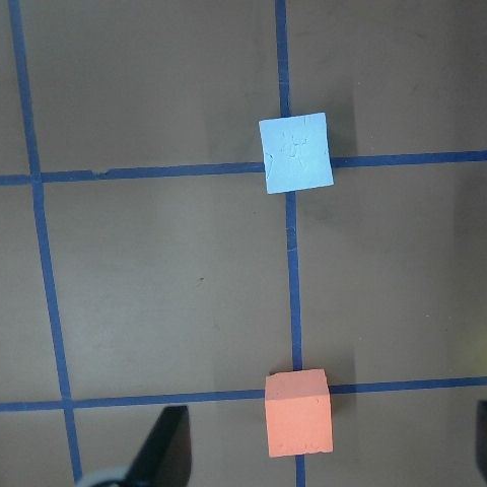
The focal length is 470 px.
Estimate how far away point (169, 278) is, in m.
0.477
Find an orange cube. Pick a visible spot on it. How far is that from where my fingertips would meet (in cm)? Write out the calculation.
Where the fingertips would meet: pixel (331, 416), depth ≈ 16.0 cm
Orange cube: pixel (298, 411), depth ≈ 44.4 cm
Forward = object depth - fingertip depth = 44.4 - 16.0 = 28.4 cm
Right of the fingertips ≈ -1.1 cm
Down from the fingertips ≈ 10.2 cm
Straight-line distance = √(forward² + right² + down²) = √(28.4² + (-1.1)² + 10.2²) = 30.2 cm
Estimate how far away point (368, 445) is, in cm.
51.9
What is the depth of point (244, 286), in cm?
48.1
